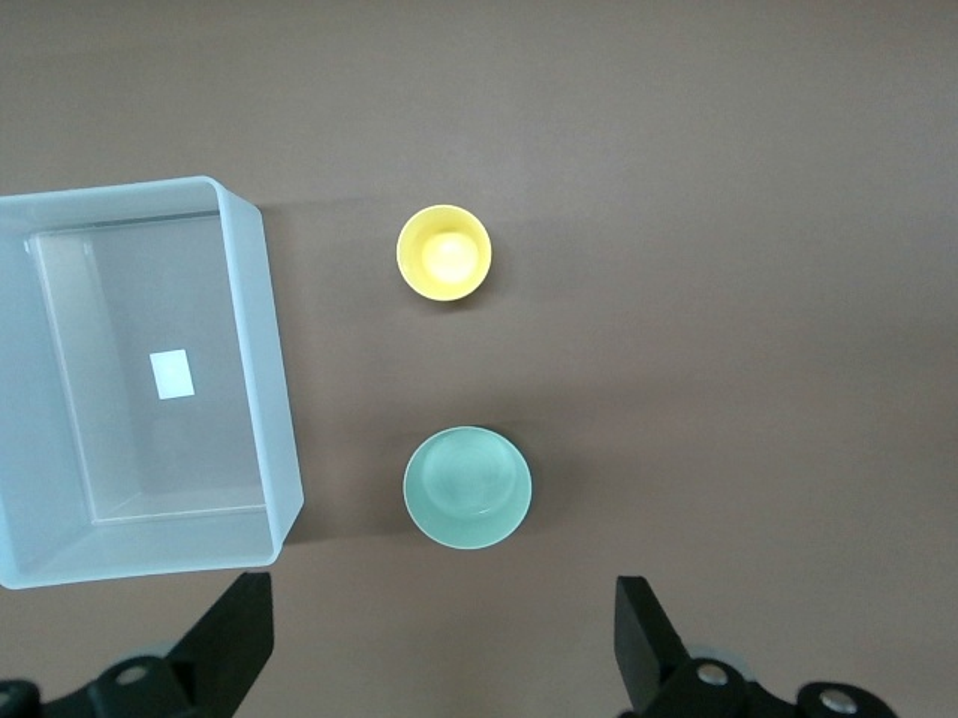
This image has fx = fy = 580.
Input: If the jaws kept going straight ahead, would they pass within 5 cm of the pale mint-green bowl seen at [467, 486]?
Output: No.
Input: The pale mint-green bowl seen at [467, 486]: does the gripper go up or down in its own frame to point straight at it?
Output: Down.
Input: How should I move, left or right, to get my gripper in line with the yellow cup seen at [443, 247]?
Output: Left.
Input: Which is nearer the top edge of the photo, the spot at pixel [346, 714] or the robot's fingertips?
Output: The robot's fingertips.
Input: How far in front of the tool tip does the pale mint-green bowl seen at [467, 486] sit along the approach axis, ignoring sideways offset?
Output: ~0.413 m.
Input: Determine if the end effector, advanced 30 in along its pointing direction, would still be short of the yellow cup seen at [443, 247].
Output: No.
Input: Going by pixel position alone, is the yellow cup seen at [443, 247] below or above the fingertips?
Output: Above.
